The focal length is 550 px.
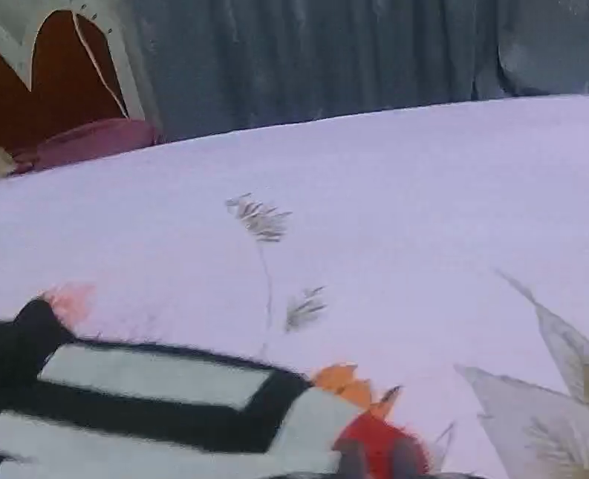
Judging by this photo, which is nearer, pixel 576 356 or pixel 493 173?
pixel 576 356

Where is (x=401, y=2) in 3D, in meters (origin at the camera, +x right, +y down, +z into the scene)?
(0.237, -0.583, 1.250)

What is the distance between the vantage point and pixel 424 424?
16.5cm

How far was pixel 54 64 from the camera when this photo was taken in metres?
1.537

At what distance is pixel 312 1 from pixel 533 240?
3.963 feet

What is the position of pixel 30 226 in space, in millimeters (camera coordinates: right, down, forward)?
(-199, -15, 385)

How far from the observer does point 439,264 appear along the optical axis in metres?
0.235

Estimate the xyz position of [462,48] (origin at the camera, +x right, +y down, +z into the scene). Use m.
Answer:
(0.387, -0.474, 1.252)

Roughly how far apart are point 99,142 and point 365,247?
1424 mm

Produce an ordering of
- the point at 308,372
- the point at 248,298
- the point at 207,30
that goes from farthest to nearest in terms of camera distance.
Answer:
the point at 207,30, the point at 248,298, the point at 308,372

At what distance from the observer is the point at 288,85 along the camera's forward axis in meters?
1.405

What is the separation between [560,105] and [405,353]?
26.6 cm

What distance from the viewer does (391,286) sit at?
0.229 m

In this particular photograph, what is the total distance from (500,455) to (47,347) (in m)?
0.204

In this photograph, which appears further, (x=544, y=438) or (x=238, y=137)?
(x=238, y=137)

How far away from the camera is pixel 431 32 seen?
50.03 inches

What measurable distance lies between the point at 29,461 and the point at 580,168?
30.6 centimetres

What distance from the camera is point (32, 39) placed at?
153.1 centimetres

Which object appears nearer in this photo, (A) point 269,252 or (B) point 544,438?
(B) point 544,438

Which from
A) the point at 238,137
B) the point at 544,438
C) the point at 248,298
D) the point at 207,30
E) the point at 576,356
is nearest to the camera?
the point at 544,438

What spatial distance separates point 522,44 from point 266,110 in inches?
26.25

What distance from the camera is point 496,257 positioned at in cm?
23.0

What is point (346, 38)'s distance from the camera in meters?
1.316
